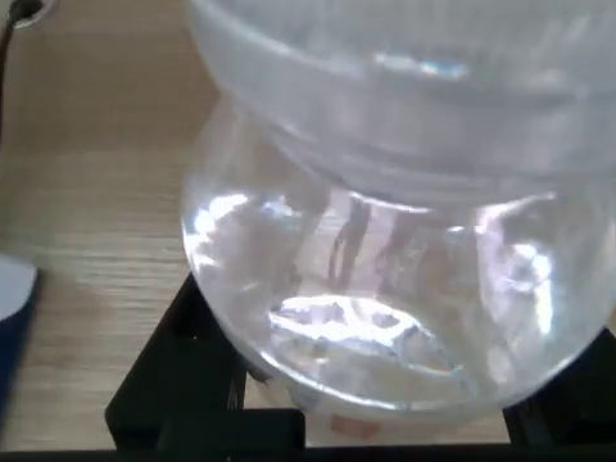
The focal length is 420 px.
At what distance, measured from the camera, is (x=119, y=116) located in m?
0.287

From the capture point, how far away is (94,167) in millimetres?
272

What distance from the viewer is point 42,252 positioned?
0.253m

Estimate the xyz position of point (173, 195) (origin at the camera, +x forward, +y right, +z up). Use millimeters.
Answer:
(263, -83, 22)

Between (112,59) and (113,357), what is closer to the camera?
(113,357)

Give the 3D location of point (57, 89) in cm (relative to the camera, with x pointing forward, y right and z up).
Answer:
(29.8, -17.7, 10.0)

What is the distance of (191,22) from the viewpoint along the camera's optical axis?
0.313 metres

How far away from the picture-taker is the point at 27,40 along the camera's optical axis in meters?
0.317

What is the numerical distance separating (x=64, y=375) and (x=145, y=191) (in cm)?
11.3

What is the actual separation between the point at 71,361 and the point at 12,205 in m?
0.109

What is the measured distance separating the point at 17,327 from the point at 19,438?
0.183ft

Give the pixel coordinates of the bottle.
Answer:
(399, 257)

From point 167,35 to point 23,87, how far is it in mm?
107

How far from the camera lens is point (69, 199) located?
26.5cm

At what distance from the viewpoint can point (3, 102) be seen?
297mm

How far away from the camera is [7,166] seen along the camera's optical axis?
276 millimetres

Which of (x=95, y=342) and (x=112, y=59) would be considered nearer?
(x=95, y=342)
